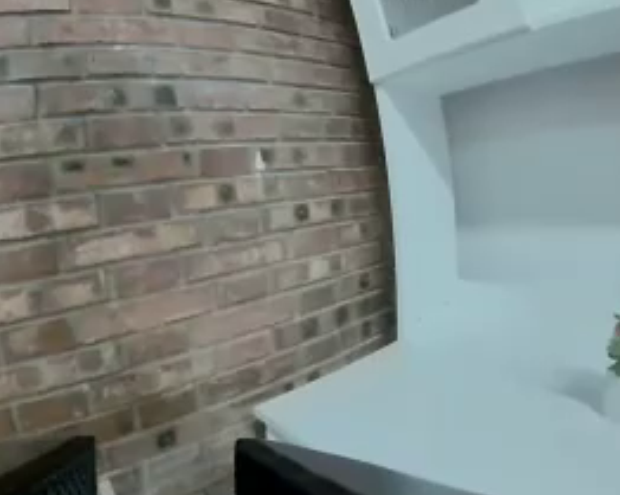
[INFO] farther one between the point at [410, 129] and the point at [199, 342]: point at [410, 129]
[INFO] the point at [313, 204] distance to camera (inches): 30
[INFO] depth of the point at [50, 100] (inches): 16
[INFO] depth reading for the point at [188, 29] (inches): 22
[INFO] farther one between the point at [159, 69] and the point at [415, 434]: point at [159, 69]
